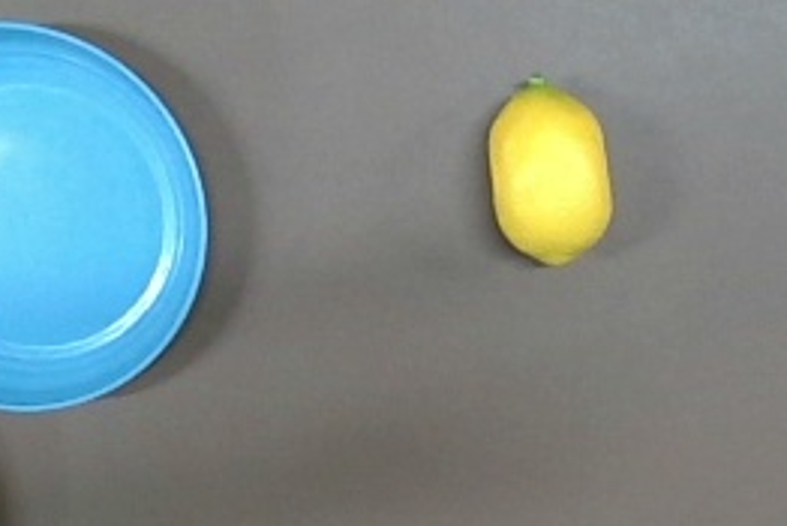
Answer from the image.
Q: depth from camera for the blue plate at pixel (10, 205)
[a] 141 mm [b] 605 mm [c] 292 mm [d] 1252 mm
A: b
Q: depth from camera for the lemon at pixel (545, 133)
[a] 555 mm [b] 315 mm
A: a
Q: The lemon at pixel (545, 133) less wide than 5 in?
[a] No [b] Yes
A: b
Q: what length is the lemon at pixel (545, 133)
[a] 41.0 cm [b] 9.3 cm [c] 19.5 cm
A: b
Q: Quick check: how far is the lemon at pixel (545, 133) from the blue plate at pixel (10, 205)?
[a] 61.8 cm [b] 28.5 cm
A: b
